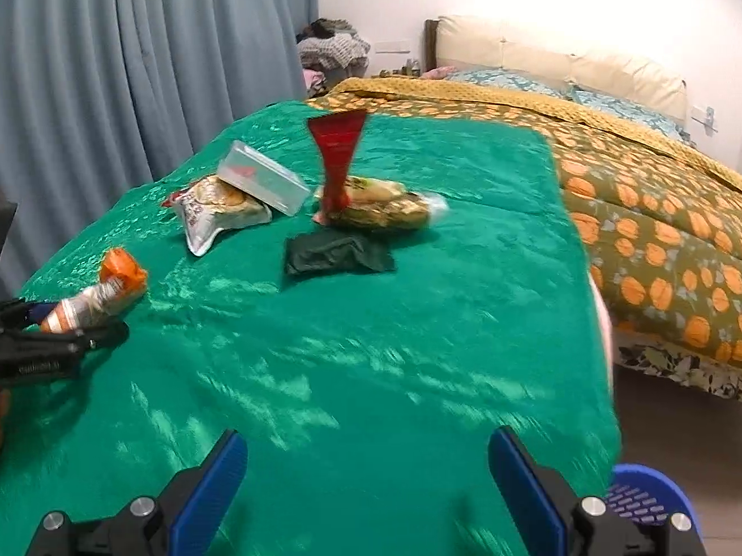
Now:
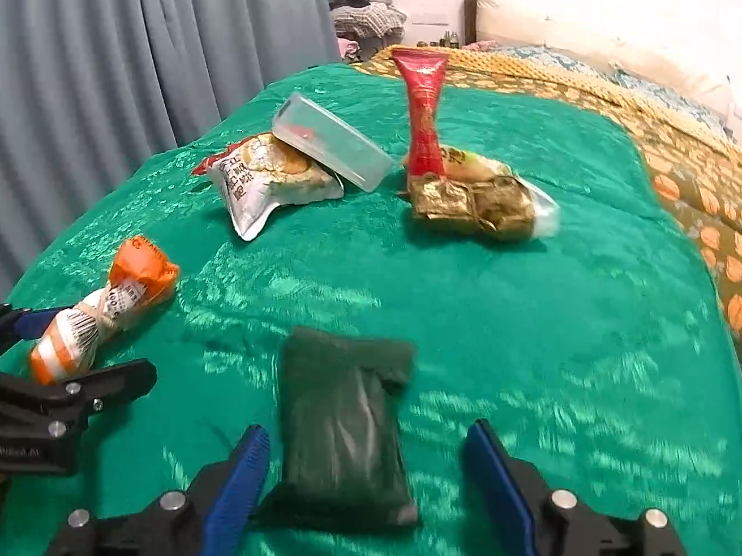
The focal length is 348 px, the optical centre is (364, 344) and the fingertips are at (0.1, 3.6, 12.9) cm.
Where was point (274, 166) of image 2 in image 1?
[218, 200]
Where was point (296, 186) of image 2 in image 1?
[235, 215]
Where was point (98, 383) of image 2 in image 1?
[92, 332]
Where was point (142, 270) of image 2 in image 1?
[120, 268]
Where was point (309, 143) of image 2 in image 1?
[242, 182]
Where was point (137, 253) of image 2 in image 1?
[117, 258]
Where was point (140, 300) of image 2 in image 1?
[119, 290]
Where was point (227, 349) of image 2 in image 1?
[177, 323]
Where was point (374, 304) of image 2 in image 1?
[276, 292]
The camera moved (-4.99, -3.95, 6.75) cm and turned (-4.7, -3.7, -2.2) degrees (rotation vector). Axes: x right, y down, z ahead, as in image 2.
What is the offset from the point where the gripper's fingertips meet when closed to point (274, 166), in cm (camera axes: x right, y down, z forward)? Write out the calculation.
Same point in image 1: (218, 200)
Lens distortion: too large to triangulate
Estimated depth ≈ 21.3 cm
Right of the camera ≈ -6.2 cm
Down from the camera ≈ -12.4 cm
Offset = (right, down, depth) - fingertips = (-6.2, -12.4, 21.3) - (0.1, 3.6, 12.9) = (-6.3, -16.0, 8.4) cm
Between the fingers? no
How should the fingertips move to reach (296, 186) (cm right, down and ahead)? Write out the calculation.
Same point in image 1: (235, 215)
Lens distortion: too large to triangulate
Estimated depth ≈ 22.3 cm
Right of the camera ≈ -4.8 cm
Down from the camera ≈ -11.1 cm
Offset = (right, down, depth) - fingertips = (-4.8, -11.1, 22.3) - (0.1, 3.6, 12.9) = (-4.9, -14.7, 9.4) cm
Between the fingers? no
